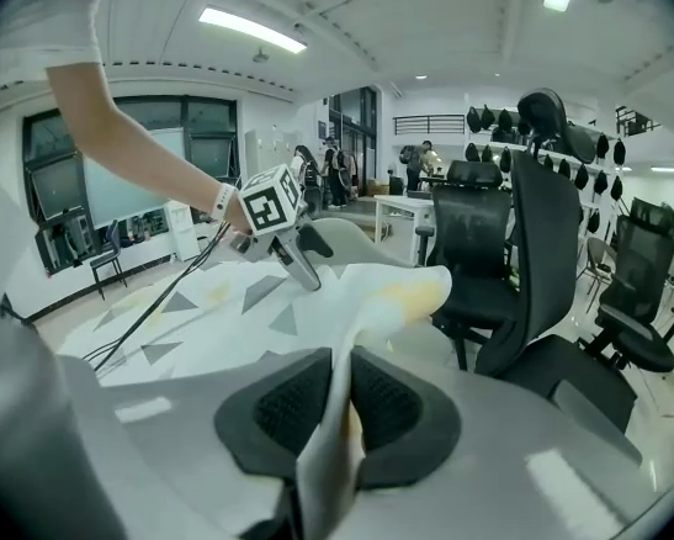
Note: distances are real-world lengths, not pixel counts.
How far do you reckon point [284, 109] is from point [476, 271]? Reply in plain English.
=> A straight line from point [284, 109] to point [476, 271] would be 430.9 cm long.
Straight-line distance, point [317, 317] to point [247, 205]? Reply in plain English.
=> The vector from point [317, 317] to point [247, 205] has a length of 18.3 cm.
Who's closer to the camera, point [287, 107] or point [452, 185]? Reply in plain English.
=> Of the two, point [287, 107] and point [452, 185], the one nearest the camera is point [452, 185].
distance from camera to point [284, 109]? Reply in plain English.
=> From where the picture was taken, point [284, 109] is about 296.7 cm away.
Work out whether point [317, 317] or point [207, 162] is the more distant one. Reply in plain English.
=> Of the two, point [317, 317] and point [207, 162], the farther is point [207, 162].
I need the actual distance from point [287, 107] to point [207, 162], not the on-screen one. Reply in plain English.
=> Measured in 3D, the distance from point [287, 107] to point [207, 162] is 198.5 cm.
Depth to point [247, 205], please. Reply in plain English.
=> Judging by eye, point [247, 205] is 24.2 cm from the camera.
